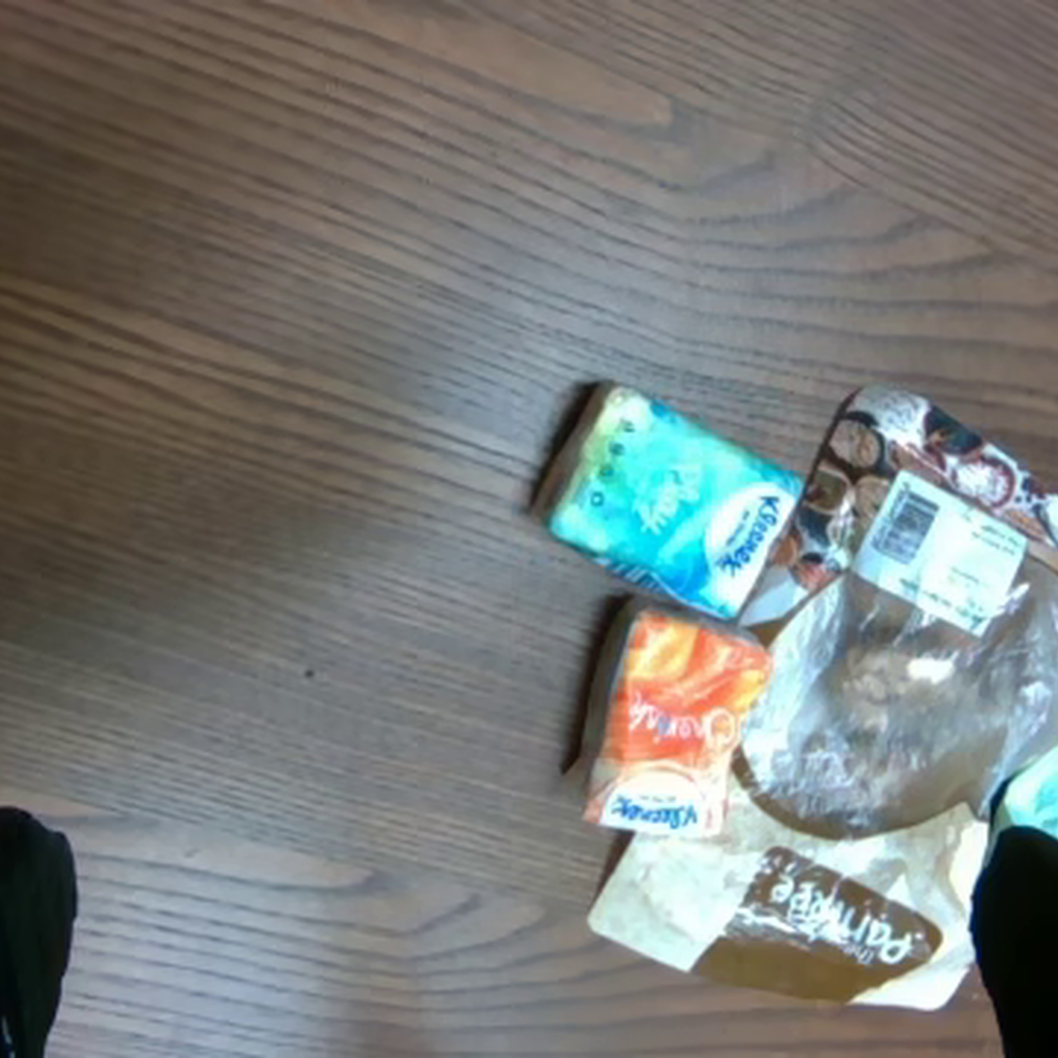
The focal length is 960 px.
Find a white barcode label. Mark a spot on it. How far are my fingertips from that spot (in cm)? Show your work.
Where the fingertips would meet: at (507, 869), depth: about 9.5 cm
White barcode label: at (938, 556), depth: about 32.5 cm
Forward = object depth - fingertip depth = 32.5 - 9.5 = 23.0 cm
Right of the fingertips: about 14.5 cm
Down from the fingertips: about -2.5 cm
Total distance = sqrt(forward^2 + right^2 + down^2) = sqrt(23.0^2 + 14.5^2 + (-2.5)^2) = 27.3 cm
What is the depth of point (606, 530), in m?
0.305
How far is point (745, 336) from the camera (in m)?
0.331
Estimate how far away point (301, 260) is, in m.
0.299
